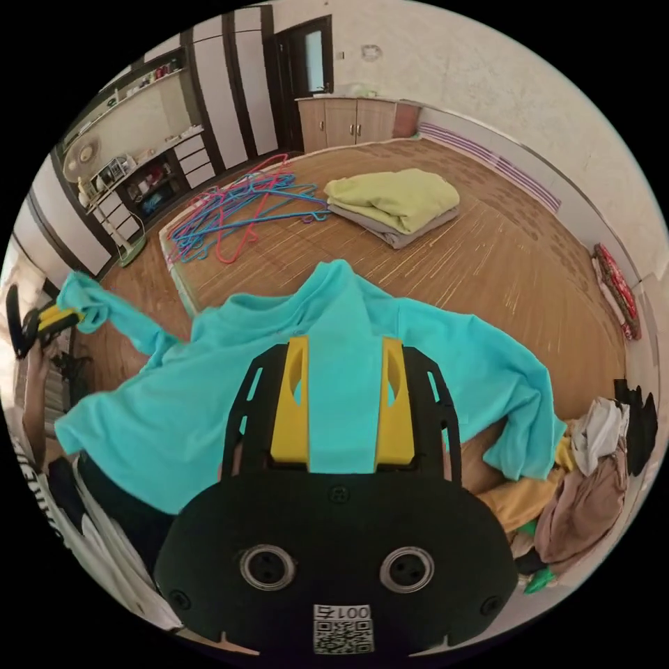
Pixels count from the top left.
Question: what depth is the spot at (477, 297) at
In m, please.
Answer: It's about 0.338 metres away.

Question: Distance between the spot at (389, 419) and the spot at (429, 239) please
In m, please.
Answer: It's about 0.473 metres.

Question: How far is the spot at (293, 302) from the spot at (206, 329)? In m, please.
Answer: Looks like 0.146 metres.

Question: What distance separates the spot at (389, 419) from the camera? In m, please.
Answer: 0.070 metres, roughly.

Question: Where along the depth axis is the spot at (482, 453), counting from the camera? In m, please.
Answer: I'd estimate 0.223 metres.

Question: Seen from the camera, which is farther off, the spot at (206, 329) or the spot at (431, 281)?
Answer: The spot at (431, 281) is further away.

Question: For this image, is the spot at (293, 302) less than 0.6 metres away from the camera?
Answer: Yep

